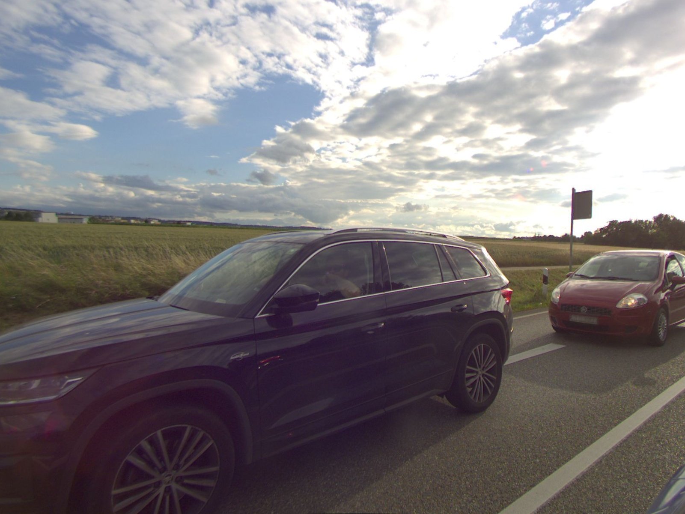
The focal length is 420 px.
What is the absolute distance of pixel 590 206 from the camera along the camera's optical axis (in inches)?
604

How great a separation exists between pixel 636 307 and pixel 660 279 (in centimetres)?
84

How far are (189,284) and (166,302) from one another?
529 millimetres

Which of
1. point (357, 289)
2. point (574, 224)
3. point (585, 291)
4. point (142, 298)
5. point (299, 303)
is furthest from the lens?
point (574, 224)

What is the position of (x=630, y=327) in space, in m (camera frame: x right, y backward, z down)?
(4.35, -6.28, 1.03)

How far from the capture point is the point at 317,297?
12.0 feet

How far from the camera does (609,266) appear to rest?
28.2 feet

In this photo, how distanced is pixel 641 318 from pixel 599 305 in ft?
1.85

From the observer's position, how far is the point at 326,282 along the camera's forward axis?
345cm

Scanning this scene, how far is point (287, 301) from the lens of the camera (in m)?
3.97

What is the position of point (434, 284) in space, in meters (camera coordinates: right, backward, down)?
(0.78, -3.56, 0.22)

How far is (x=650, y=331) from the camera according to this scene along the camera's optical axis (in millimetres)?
6214

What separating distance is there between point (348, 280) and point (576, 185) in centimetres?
1555

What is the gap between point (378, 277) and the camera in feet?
10.7

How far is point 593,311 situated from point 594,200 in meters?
10.1

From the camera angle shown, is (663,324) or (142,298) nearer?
(142,298)

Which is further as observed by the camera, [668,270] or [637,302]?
[668,270]

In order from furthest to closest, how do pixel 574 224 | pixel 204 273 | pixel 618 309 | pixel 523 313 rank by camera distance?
pixel 574 224
pixel 523 313
pixel 618 309
pixel 204 273

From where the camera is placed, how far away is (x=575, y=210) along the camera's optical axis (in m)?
15.7

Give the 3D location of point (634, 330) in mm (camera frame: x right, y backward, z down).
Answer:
(4369, -6225, 1063)

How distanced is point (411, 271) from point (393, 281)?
2.30ft

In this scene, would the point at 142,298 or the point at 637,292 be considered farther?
the point at 637,292

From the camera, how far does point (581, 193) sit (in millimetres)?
15716
